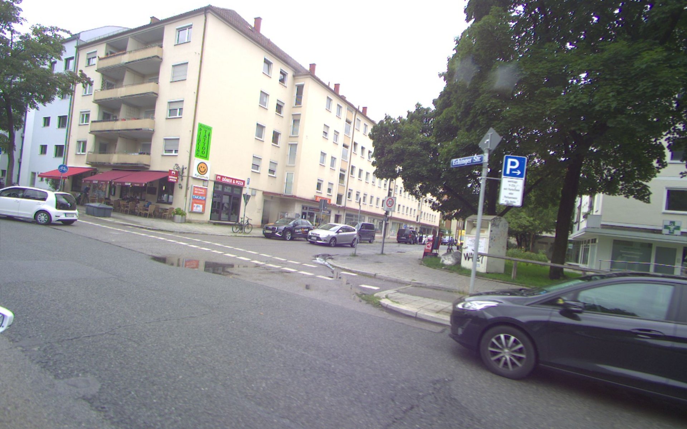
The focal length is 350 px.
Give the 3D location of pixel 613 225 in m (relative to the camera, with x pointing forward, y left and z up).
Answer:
(22.49, -17.10, -0.05)

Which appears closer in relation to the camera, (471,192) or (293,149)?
(471,192)

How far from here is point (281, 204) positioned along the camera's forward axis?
33.8m

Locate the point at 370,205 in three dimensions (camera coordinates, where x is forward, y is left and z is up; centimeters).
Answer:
(4759, -345, 237)

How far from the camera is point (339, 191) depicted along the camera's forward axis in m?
39.7

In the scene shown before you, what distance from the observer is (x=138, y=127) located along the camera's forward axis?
28061 mm

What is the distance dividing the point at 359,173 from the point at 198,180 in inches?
865

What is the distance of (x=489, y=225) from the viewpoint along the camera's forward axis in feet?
44.9

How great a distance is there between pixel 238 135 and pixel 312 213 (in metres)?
13.8

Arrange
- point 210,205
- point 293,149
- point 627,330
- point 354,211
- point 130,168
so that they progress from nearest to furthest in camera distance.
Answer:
point 627,330 → point 210,205 → point 130,168 → point 293,149 → point 354,211

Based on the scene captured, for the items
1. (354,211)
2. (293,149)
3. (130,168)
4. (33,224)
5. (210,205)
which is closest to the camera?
(33,224)

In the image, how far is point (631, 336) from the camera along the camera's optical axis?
3.75m

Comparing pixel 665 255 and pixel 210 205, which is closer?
pixel 665 255

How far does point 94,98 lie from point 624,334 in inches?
1569

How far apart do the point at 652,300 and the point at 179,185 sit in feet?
88.3

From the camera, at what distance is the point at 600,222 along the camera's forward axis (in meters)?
22.3

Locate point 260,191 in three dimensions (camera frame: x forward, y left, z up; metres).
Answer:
(31.27, 7.50, 2.76)

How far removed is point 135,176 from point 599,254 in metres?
32.8

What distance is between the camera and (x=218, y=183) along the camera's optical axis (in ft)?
89.9

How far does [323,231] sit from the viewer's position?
22.1m

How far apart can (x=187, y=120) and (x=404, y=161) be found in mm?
16657

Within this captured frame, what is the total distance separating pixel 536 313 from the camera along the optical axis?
4.20 metres
